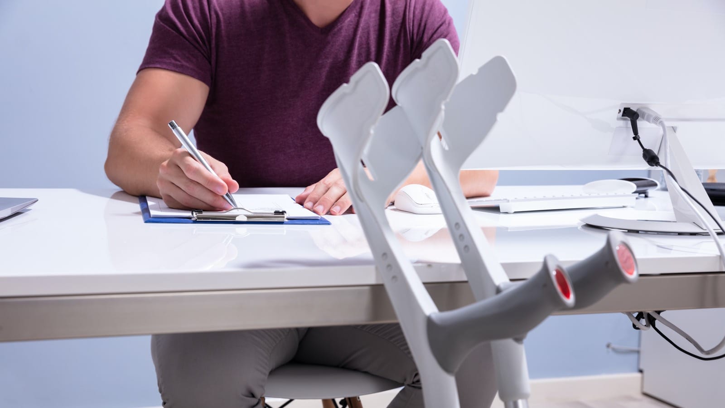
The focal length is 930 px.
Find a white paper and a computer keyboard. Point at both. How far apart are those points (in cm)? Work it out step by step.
White paper: at (244, 202), depth ≈ 123.0 cm
Computer keyboard: at (555, 201), depth ≈ 132.6 cm
Difference in the image plane ≈ 43.0 cm
Depth difference = 132.6 - 123.0 = 9.6 cm
Distance = √(difference in the image plane² + depth difference²) = √(43.0² + 9.6²) = 44.1 cm
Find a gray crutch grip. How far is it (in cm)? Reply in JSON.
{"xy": [499, 314], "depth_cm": 75.2}
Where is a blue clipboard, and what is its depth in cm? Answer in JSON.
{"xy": [189, 220], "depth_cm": 108.8}
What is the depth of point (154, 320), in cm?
82.4
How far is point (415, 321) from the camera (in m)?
0.82
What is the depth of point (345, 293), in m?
0.86
